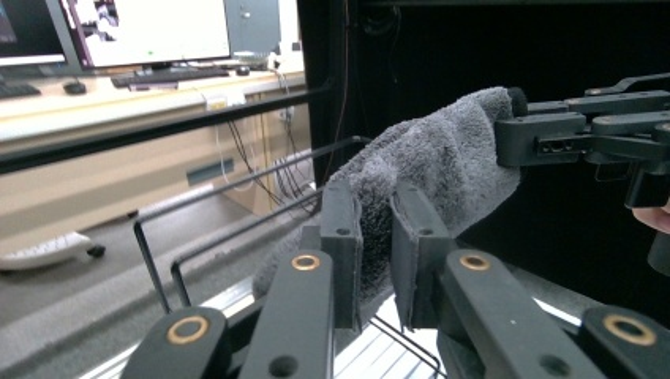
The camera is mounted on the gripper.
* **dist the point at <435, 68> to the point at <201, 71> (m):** 0.95
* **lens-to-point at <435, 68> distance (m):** 1.25
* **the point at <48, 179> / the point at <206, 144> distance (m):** 0.52
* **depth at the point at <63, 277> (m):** 1.40
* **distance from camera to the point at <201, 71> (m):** 1.44
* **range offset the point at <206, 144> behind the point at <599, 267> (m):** 0.25
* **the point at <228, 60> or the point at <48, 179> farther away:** point at <228, 60>
